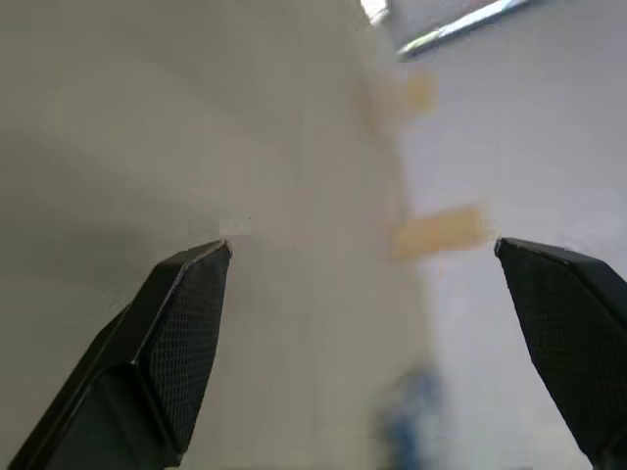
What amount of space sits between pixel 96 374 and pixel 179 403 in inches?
0.74

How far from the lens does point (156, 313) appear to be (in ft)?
0.21

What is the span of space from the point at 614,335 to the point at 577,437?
0.078 feet

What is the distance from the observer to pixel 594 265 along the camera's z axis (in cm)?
7.3

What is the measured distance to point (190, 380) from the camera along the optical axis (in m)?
0.07

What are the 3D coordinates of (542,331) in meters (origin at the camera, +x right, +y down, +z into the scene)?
(0.050, 0.021, 0.082)

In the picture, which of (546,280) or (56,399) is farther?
(546,280)

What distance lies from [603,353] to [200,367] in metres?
0.07

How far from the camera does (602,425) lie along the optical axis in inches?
2.55

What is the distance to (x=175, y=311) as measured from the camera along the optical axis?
68mm

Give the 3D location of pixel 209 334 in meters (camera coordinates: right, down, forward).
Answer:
(-0.022, 0.022, 0.086)

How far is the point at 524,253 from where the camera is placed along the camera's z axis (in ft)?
0.29

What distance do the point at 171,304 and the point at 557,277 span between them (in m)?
0.07

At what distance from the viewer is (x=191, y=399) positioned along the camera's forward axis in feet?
0.24

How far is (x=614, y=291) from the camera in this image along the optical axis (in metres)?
0.07

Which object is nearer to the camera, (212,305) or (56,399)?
(56,399)

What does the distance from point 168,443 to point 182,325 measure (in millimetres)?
20

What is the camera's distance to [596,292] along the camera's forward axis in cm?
6.6

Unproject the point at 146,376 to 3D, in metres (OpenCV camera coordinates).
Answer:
(-0.025, 0.022, 0.059)
